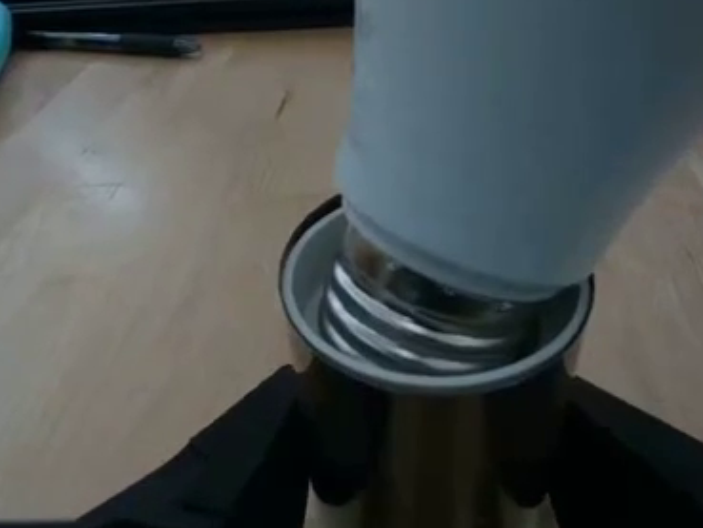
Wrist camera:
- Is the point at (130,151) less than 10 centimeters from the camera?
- no
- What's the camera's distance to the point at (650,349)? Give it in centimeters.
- 16.7 centimeters
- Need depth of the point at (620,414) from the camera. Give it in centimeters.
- 8.2 centimeters
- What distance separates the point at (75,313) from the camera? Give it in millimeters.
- 199 millimeters
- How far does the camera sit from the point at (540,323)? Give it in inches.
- 2.9 inches
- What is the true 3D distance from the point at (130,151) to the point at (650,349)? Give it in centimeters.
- 22.8 centimeters
